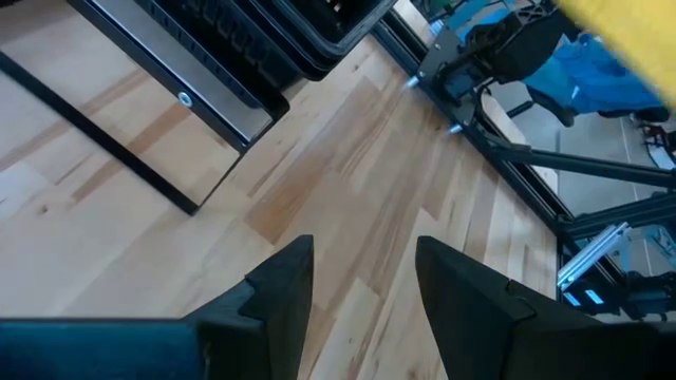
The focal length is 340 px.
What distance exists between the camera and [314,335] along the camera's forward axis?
305 millimetres

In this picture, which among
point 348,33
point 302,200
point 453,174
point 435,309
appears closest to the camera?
point 435,309

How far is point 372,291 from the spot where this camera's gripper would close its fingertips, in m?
0.265

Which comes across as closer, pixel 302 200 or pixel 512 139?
pixel 302 200

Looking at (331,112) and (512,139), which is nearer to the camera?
(331,112)

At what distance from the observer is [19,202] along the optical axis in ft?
0.722

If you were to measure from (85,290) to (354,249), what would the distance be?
232 millimetres

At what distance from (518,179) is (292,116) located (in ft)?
1.462

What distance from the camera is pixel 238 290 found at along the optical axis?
0.068 metres

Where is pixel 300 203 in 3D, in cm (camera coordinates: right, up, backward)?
(-4.0, -1.0, -34.6)

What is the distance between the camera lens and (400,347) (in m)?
0.355

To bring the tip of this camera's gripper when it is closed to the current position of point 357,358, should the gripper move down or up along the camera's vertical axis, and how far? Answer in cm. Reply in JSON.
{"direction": "down", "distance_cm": 13.7}

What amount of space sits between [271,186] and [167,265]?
118 millimetres

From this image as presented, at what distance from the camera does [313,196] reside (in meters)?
0.358

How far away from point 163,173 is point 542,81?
209.3 cm

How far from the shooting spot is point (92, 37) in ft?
0.932

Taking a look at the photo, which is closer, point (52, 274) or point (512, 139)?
point (52, 274)

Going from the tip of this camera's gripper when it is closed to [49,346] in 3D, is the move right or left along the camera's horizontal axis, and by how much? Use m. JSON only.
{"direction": "left", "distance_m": 0.039}

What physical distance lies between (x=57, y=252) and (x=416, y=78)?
1.625 feet

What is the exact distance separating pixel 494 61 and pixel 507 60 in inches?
0.67

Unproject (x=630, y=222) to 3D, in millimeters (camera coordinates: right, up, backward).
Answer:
(491, -50, -573)

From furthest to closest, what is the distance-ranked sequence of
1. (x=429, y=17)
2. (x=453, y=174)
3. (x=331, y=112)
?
1. (x=429, y=17)
2. (x=453, y=174)
3. (x=331, y=112)

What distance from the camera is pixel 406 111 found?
51.4 centimetres

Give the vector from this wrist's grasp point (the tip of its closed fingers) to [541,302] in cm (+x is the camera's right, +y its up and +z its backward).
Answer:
(2.8, -0.2, 4.5)

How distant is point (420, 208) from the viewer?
1.487 ft

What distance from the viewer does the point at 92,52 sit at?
0.918ft

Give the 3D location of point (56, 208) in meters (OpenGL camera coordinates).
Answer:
(-0.193, -0.011, -0.230)
